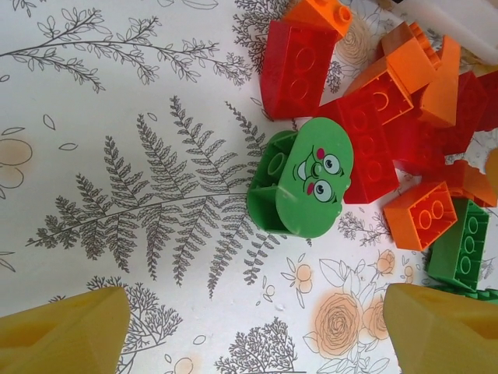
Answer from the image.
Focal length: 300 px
From which side of the photo should a sideways-moving cover start so that the red lego at (298, 54) stays visible longer than the orange brick at (421, 214), right or left?

Right.

Putting the red lego at (298, 54) into the spot the orange brick at (421, 214) currently occupies means moving it which way in the image, left or right?

Right.

In top-left-origin pixel coordinates, is the y of the red lego at (298, 54) minus the y of the orange brick at (421, 214) negative or positive?

Negative.

